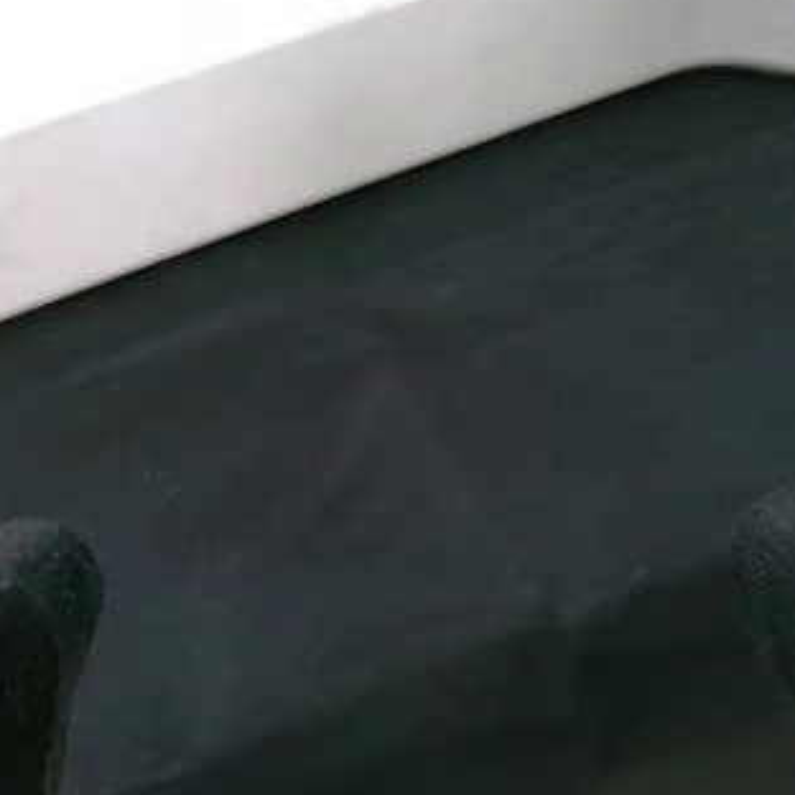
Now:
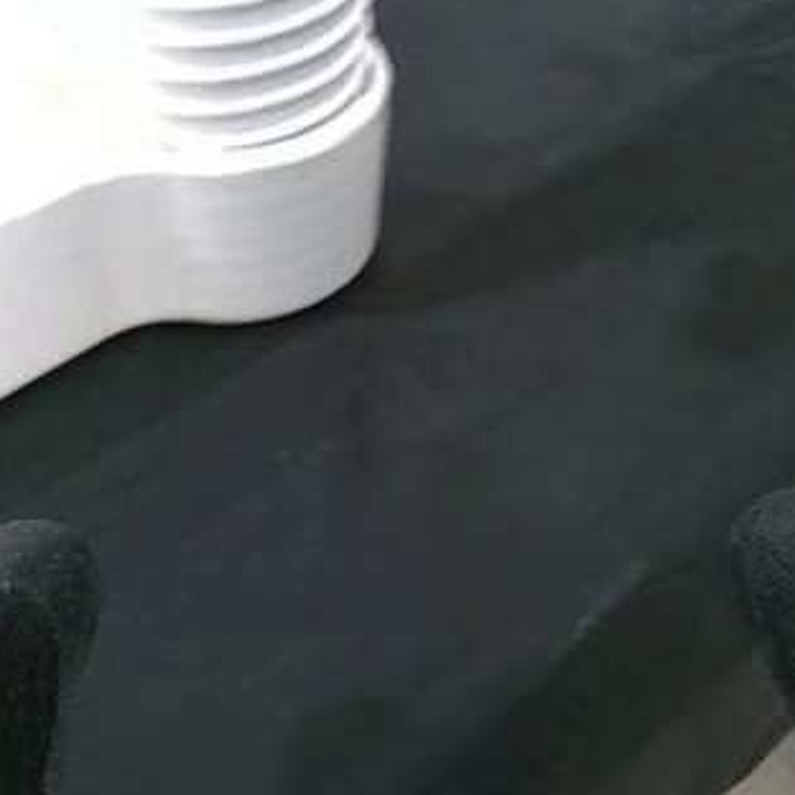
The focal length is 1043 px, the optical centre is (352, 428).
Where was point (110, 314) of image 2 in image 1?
[685, 47]
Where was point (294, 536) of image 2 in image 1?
out of view
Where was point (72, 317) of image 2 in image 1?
[651, 40]
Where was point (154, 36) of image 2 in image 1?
out of view
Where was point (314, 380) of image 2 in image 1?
out of view
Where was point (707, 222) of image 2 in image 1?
out of view
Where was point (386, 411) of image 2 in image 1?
out of view
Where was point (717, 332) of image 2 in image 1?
out of view
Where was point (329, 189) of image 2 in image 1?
out of view
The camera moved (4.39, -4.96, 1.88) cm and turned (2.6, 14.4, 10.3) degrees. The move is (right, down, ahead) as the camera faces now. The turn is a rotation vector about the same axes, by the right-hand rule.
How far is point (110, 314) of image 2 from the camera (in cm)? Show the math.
Same point in image 1: (685, 47)
Lens distortion: small
Without the rotation = (685, 47) rotated by (-2.6, -14.4, -10.3) degrees = (346, 86)
Shift in x = 346 - 110 = 236 px
Pixels from centre = 346 - 352 = -6 px
Depth = (focal length * move right - pixels from centre * move ahead) / shift = (1043 * 4.39 - (-6) * 1.88) / 236 = (4578.77 - (-11.28)) / 236 = 4590.05 / 236 = 19.4 cm
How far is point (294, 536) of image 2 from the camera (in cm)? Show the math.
Same point in image 1: out of view, so can't triangulate
Depth by eye: about 17.4 cm
